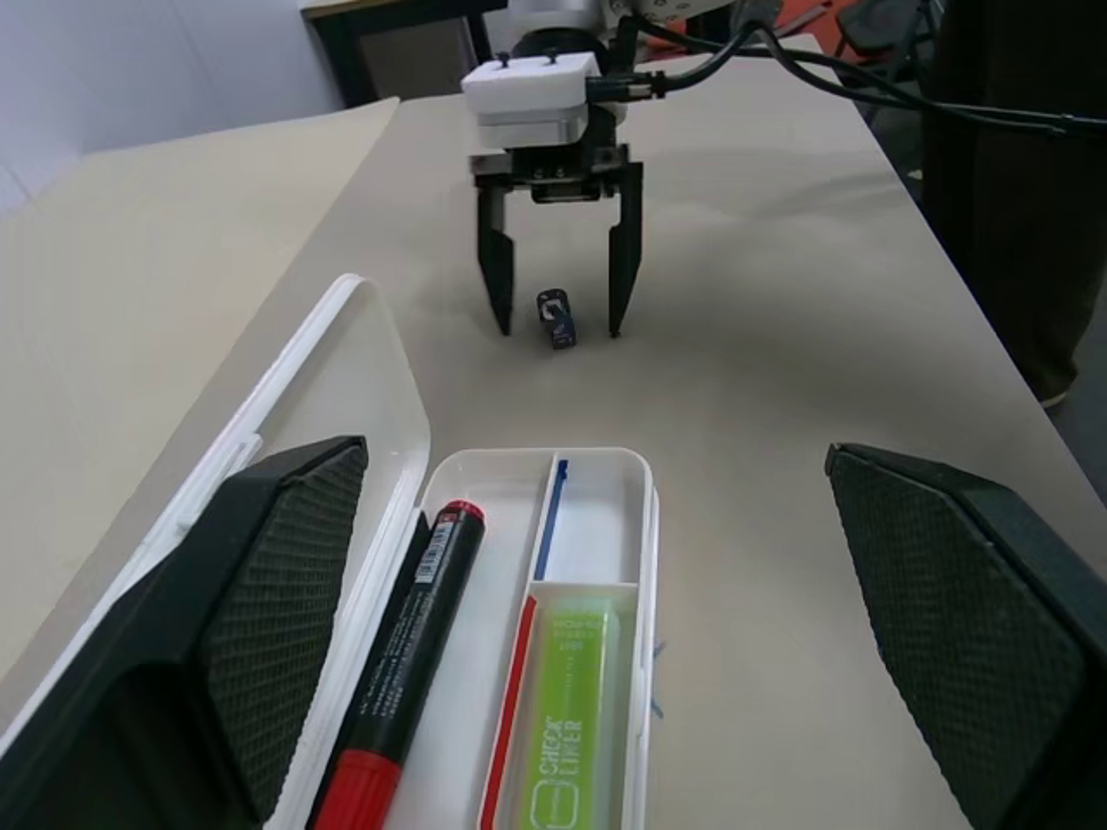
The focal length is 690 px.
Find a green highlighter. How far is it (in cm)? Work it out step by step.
Location: (571, 742)
Edge pixels: (532, 713), (613, 715)
Apparent size = sqrt((613 - 532)^2 + (715 - 713)^2) = 81 px
Physical size: about 2.4 cm
Depth = focal length * physical size / apparent size = 690 * 2.4 / 81 = 20.4 cm
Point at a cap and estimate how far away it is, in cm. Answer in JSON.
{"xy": [367, 778], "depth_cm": 19.0}
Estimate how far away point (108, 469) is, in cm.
33.2
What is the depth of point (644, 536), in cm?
24.0
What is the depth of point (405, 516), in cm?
25.2
